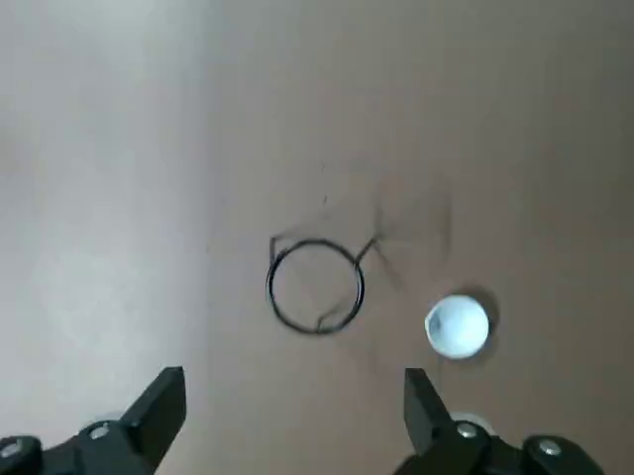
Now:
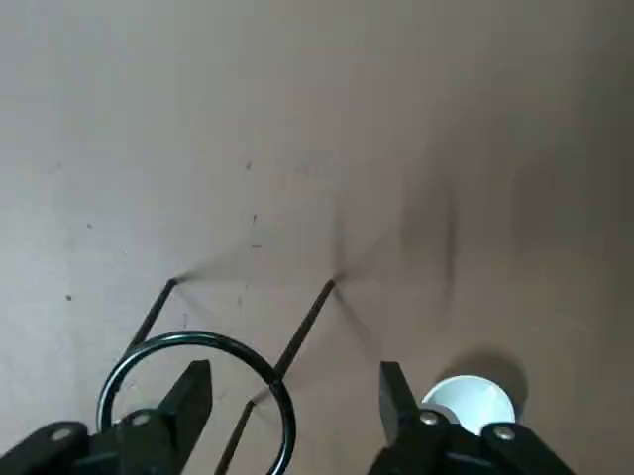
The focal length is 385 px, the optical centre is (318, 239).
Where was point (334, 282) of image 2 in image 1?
[374, 239]
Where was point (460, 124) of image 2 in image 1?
[452, 142]
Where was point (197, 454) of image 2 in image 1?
[283, 353]
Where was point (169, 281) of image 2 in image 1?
[272, 238]
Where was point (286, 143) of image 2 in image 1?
[346, 154]
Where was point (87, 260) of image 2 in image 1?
[221, 225]
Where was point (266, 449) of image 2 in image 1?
[329, 350]
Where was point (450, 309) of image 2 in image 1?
[447, 257]
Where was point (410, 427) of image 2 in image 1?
on the gripper
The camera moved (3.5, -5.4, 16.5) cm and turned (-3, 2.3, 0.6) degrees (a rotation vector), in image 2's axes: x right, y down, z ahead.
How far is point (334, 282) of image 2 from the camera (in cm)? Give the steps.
Match in image 1: (374, 239)
Lens distortion: small
With the camera's turn undone = (374, 239) rotated by (3, -2.3, -0.6) degrees = (358, 218)
Parallax in y = 218 - 282 = -64 px
Pixels from centre = 218 - 239 = -21 px
Depth = (focal length · move down - pixels from centre · move ahead) / parallax = (385 · (-5.4) - (-21) · 16.5) / (-64) = (-2079 - (-346.5)) / (-64) = -1732.5 / (-64) = 27.1 cm
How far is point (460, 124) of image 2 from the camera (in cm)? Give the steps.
Match in image 1: (452, 142)
Lens distortion: small
With the camera's turn undone = (452, 142) rotated by (3, -2.3, -0.6) degrees = (436, 120)
Parallax in x = 436 - 460 = -24 px
Pixels from centre = 436 - 318 = 118 px
Depth = (focal length · move right - pixels from centre · move ahead) / parallax = (385 · 3.5 - 118 · 16.5) / (-24) = (1347.5 - 1947) / (-24) = -599.5 / (-24) = 25.0 cm
